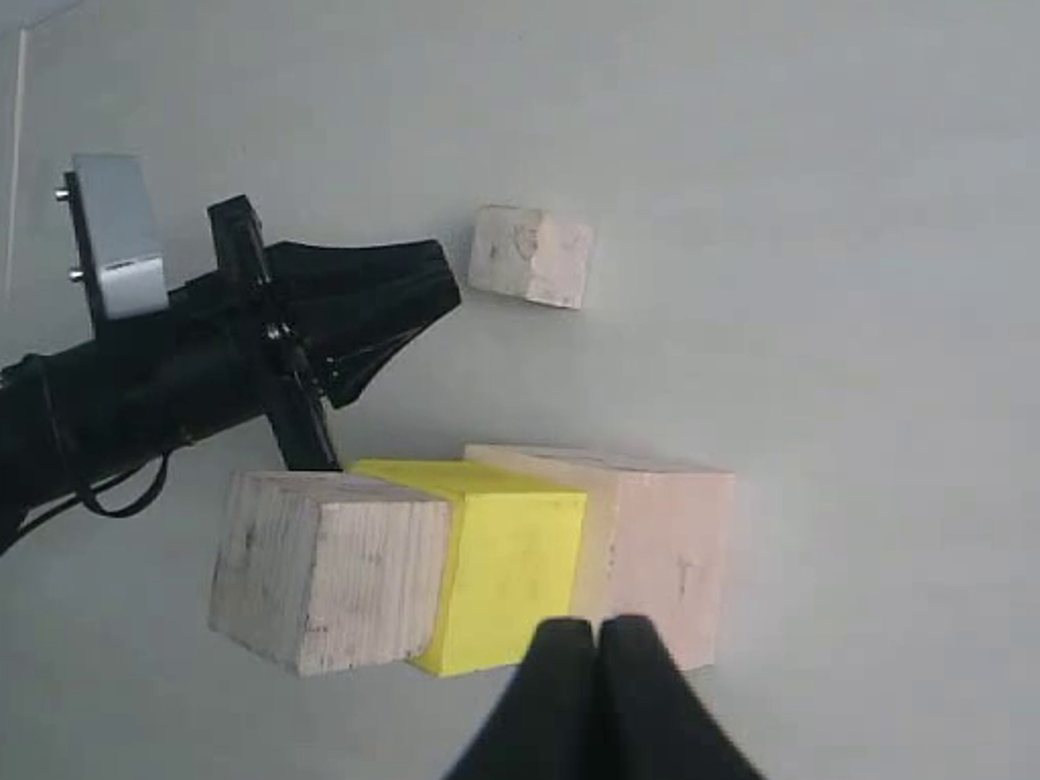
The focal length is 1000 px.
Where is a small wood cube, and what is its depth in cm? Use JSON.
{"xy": [332, 559], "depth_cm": 29.7}
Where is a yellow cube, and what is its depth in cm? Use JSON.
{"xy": [516, 525], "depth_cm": 35.0}
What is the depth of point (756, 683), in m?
0.413
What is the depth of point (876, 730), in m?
0.381
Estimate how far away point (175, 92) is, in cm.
73.4
